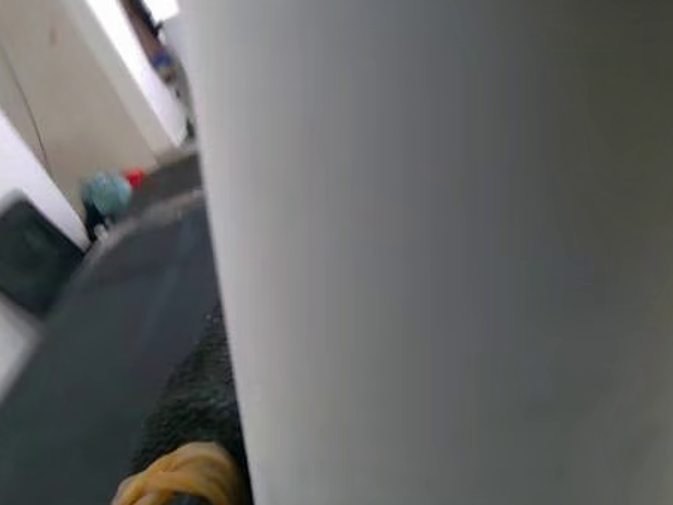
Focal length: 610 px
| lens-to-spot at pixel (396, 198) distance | 0.05 metres |
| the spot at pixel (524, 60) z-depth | 0.04 metres |
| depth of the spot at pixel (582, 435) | 0.05 metres |
